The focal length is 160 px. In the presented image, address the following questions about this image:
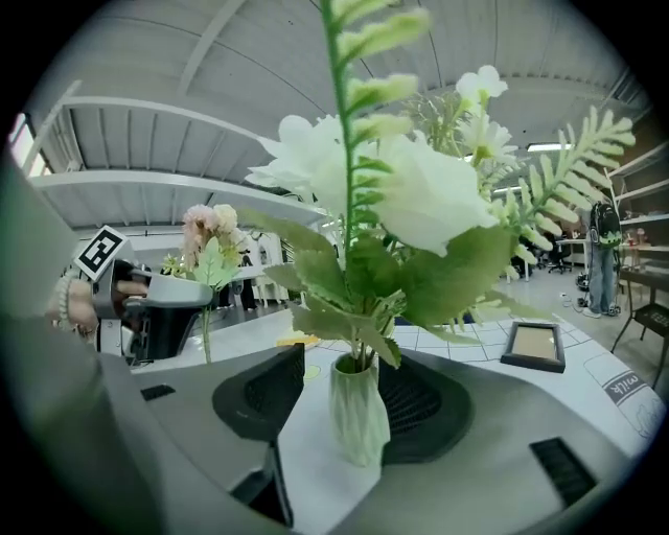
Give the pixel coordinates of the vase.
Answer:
(359, 418)

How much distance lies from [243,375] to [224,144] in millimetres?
1285

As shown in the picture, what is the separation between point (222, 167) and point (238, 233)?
125.1cm

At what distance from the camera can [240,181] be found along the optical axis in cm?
118.1

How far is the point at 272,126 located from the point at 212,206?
1.554m

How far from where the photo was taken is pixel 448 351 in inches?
10.25

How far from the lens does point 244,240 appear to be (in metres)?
0.227

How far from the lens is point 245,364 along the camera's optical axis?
7.1 centimetres

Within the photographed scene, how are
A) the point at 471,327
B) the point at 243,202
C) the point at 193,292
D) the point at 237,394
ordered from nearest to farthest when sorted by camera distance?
1. the point at 237,394
2. the point at 193,292
3. the point at 471,327
4. the point at 243,202

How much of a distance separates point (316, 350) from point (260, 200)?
0.843 m

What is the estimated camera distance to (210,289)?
0.156 metres

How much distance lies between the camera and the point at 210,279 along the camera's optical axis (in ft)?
0.568

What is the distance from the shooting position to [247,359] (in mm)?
77

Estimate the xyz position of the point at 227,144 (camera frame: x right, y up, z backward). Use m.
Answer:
(-0.715, 0.803, -0.746)

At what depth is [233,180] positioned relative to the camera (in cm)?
113.2

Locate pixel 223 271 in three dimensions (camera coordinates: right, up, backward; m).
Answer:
(-0.156, -0.004, -0.188)

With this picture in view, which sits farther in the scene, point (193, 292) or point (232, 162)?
point (232, 162)

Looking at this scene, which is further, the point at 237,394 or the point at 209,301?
the point at 209,301
